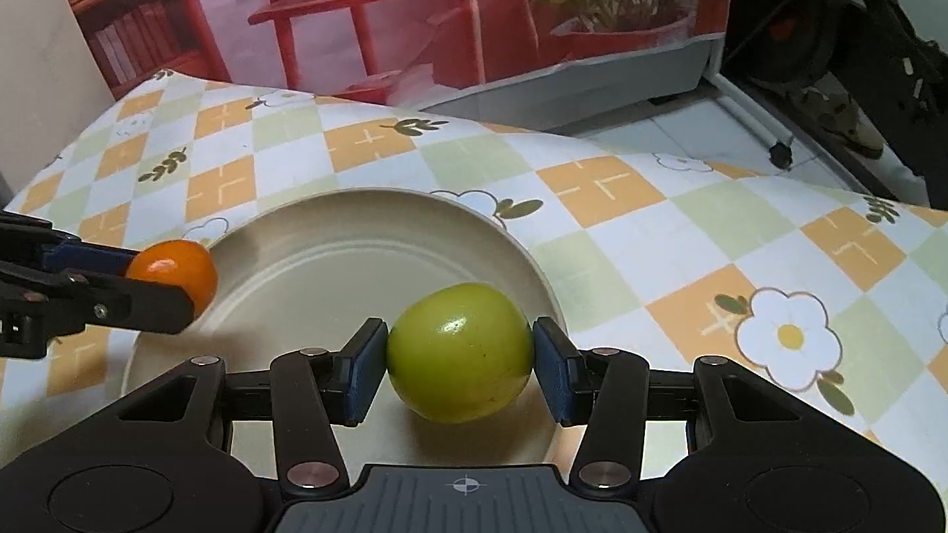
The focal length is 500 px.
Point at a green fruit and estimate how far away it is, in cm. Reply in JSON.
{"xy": [462, 347], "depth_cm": 12.5}
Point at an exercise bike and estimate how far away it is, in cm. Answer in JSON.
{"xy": [794, 29], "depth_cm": 85.6}
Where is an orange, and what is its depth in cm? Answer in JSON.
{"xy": [174, 263], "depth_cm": 17.4}
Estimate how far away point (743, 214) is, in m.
0.244
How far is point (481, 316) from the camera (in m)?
0.130
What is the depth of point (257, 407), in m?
0.087
